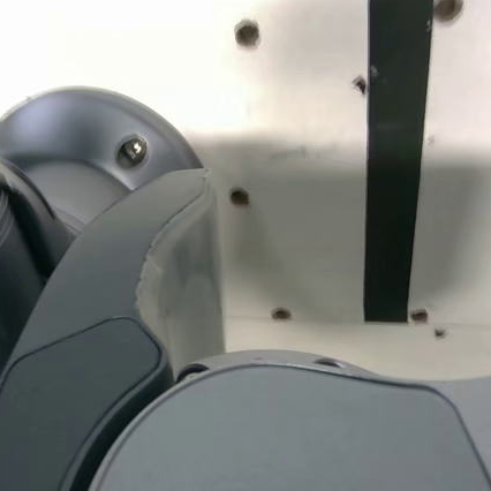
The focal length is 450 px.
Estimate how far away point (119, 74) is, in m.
0.175
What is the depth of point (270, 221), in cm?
19.9
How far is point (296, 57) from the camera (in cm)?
15.9
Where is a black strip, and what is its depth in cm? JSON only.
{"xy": [401, 7], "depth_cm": 14.4}
